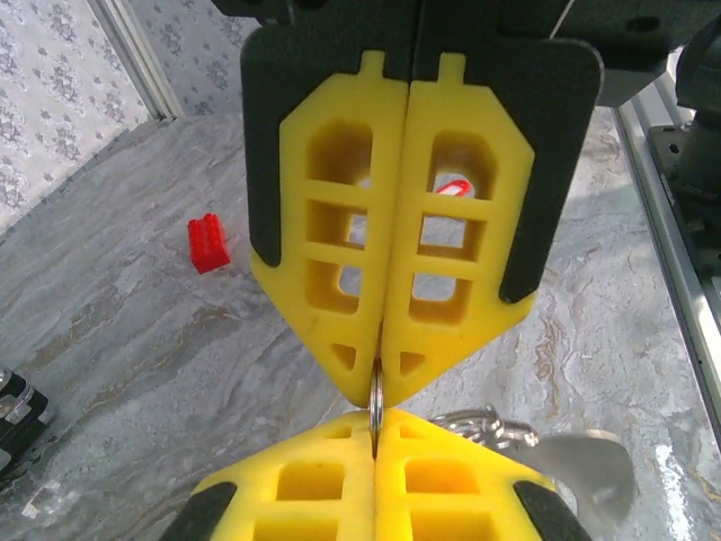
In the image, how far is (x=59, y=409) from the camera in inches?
13.25

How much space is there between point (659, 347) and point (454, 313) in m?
0.265

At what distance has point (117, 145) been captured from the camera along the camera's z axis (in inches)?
27.11

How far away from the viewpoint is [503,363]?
0.964 ft

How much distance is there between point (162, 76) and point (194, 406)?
0.673 metres

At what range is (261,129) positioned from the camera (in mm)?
71

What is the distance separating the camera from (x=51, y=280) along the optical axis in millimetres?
463

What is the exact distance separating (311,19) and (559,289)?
308 millimetres

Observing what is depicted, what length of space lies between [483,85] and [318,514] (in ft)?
0.210

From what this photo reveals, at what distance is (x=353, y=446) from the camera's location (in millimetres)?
75

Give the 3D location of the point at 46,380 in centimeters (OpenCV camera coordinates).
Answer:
(-26.4, 9.0, 36.1)

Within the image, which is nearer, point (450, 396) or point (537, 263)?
point (537, 263)

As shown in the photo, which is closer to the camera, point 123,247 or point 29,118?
point 123,247

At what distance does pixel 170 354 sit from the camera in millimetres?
356

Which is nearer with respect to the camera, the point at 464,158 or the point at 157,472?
the point at 464,158

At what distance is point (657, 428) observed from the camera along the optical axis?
0.246 meters

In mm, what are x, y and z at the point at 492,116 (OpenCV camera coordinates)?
(19, -23, 64)

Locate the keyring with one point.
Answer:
(377,404)
